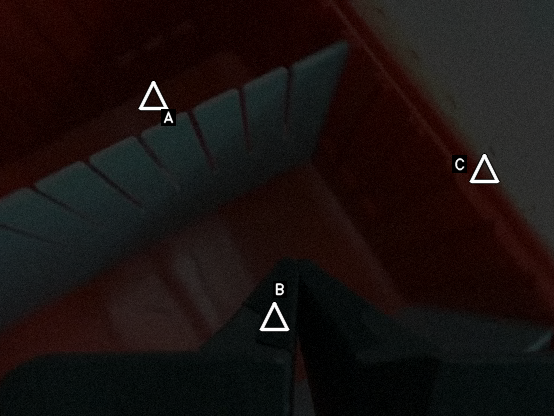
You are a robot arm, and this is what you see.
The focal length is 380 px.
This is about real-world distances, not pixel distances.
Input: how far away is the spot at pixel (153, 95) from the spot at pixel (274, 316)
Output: ~13.3 in
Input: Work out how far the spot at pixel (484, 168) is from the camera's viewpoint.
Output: ~6.8 in
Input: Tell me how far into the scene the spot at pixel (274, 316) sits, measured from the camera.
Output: ~2.7 in
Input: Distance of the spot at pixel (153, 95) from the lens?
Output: ~14.1 in
